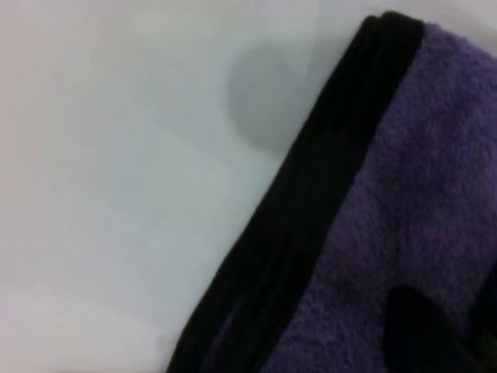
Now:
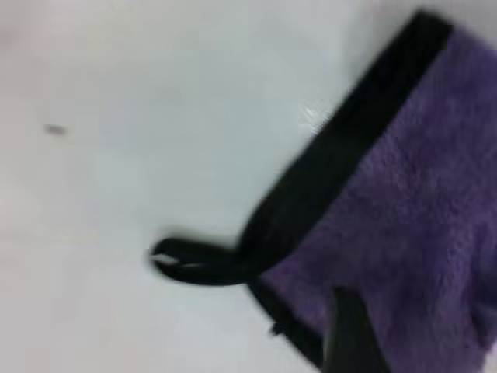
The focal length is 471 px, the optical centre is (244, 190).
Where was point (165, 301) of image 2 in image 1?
out of view
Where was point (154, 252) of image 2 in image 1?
out of view
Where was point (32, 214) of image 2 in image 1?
out of view
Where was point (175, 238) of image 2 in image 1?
out of view
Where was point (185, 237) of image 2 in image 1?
out of view
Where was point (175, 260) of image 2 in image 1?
out of view
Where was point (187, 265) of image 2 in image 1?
out of view
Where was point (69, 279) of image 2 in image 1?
out of view
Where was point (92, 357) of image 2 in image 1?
out of view
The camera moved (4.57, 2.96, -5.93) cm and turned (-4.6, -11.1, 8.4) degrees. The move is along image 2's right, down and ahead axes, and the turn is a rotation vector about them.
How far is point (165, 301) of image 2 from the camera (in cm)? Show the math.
Match in image 1: out of view, so can't triangulate
Depth ≈ 21.0 cm
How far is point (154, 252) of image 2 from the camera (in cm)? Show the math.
Match in image 1: out of view, so can't triangulate
Depth ≈ 20.1 cm
